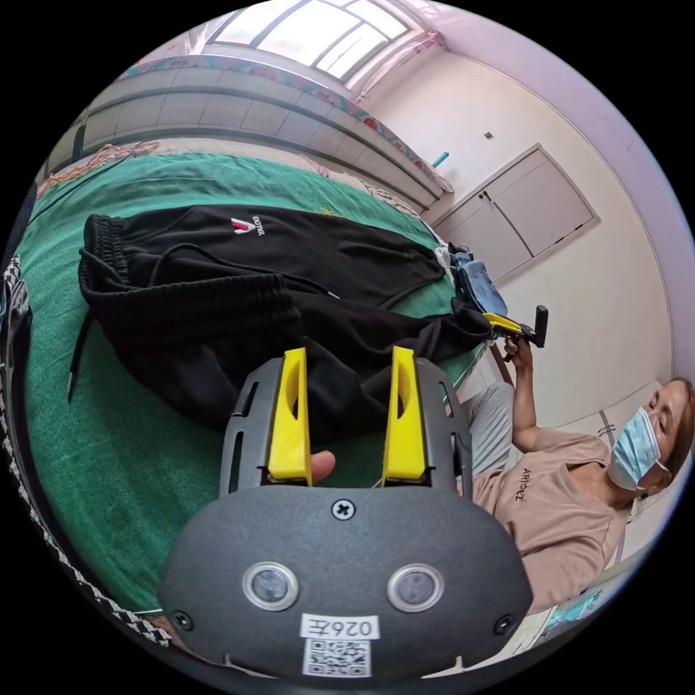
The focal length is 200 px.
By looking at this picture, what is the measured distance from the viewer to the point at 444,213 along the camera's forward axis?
2580 mm

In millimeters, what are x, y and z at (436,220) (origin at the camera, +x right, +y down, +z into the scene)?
(1417, -2162, 2708)

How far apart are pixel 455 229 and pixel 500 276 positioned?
1006 millimetres

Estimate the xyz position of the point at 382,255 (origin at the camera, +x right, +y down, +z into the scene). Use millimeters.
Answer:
(106, -312, 600)

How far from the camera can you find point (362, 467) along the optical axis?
295 mm

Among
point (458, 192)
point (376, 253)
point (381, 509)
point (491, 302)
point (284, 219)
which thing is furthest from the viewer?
point (458, 192)

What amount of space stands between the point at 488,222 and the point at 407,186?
52.63 inches

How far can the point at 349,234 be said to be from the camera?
0.538 meters

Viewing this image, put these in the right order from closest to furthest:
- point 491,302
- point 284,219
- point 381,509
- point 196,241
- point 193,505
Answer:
point 381,509 → point 193,505 → point 196,241 → point 284,219 → point 491,302

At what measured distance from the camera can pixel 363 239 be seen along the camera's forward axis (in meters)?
0.572

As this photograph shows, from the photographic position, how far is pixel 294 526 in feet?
0.135

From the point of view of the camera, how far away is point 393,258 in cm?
64.1

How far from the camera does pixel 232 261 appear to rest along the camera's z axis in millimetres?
284

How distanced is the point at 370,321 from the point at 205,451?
328 millimetres

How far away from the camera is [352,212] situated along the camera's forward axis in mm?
655

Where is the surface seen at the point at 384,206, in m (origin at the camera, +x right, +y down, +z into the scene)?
(0.177, -0.736, 0.855)

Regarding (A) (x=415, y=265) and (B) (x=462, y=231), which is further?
(B) (x=462, y=231)

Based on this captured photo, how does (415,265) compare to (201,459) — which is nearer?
(201,459)

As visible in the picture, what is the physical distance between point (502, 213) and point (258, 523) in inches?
144.00

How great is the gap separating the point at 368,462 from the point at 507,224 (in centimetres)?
351.7

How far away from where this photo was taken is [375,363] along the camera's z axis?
0.360 m

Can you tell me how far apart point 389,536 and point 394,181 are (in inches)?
110.81

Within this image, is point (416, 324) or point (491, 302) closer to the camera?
point (416, 324)
